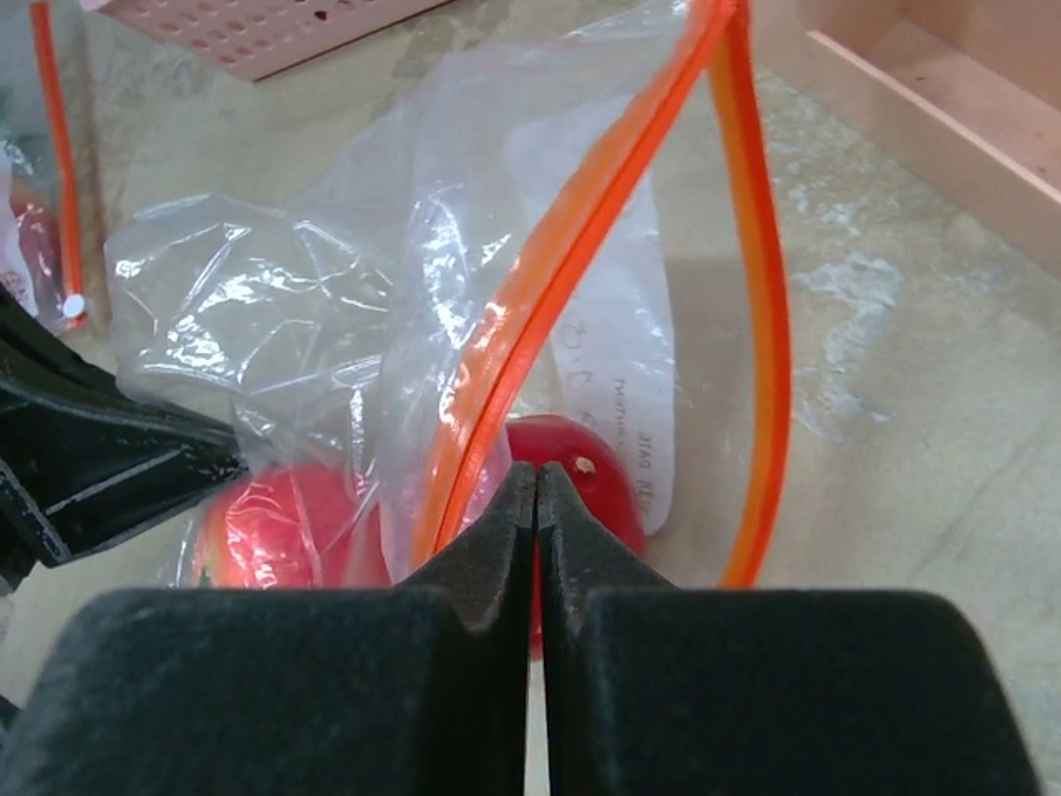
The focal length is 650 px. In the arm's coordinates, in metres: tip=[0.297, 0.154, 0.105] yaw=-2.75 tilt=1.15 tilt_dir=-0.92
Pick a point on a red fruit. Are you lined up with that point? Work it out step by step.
Red fruit: at (542, 438)
Spot straight below the gripper: (629, 487)
Offset right in the picture: about -0.020 m
Offset up in the picture: about 0.015 m
Picture right, in the arm's axes = (cos(yaw), sin(yaw)) = (cos(-2.75), sin(-2.75)) = (-0.924, -0.382)
Picture up, in the arm's axes = (-sin(yaw), cos(yaw)) = (0.382, -0.924)
Move = offset right * picture right + offset up * picture up = -0.020 * (-0.924, -0.382) + 0.015 * (0.382, -0.924) = (0.024, -0.006) m
New position = tip + move = (0.297, 0.154) + (0.024, -0.006) = (0.321, 0.148) m
Distance to move = sqrt(0.024^2 + (-0.006)^2) = 0.025 m
Lined up (within 0.02 m)? 0.025 >= 0.02, so no
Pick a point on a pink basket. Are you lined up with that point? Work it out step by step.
Pink basket: at (252, 37)
Spot straight below the gripper: (629, 487)
Offset right in the picture: about -0.193 m
Offset up in the picture: about 0.233 m
Picture right, in the arm's axes = (cos(yaw), sin(yaw)) = (cos(-2.75), sin(-2.75)) = (-0.924, -0.382)
Picture up, in the arm's axes = (-sin(yaw), cos(yaw)) = (0.382, -0.924)
Move = offset right * picture right + offset up * picture up = -0.193 * (-0.924, -0.382) + 0.233 * (0.382, -0.924) = (0.267, -0.142) m
New position = tip + move = (0.297, 0.154) + (0.267, -0.142) = (0.564, 0.012) m
Distance to move = sqrt(0.267^2 + (-0.142)^2) = 0.302 m
Lined up (within 0.02 m)? 0.302 >= 0.02, so no
